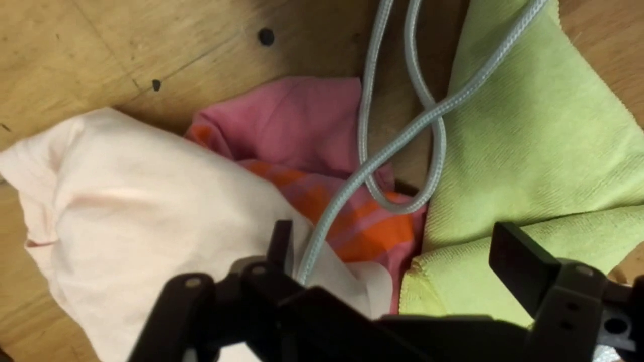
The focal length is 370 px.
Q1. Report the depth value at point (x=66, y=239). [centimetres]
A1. Roughly 19.0 centimetres.

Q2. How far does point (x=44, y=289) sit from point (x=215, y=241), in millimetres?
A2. My estimate is 195 millimetres.

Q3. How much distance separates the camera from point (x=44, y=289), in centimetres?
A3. 28.4 centimetres.

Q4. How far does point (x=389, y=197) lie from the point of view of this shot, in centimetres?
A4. I'd say 22.1 centimetres.

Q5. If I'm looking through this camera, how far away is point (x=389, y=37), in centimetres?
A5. That's 20.1 centimetres.

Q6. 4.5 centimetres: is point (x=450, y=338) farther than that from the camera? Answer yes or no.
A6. yes

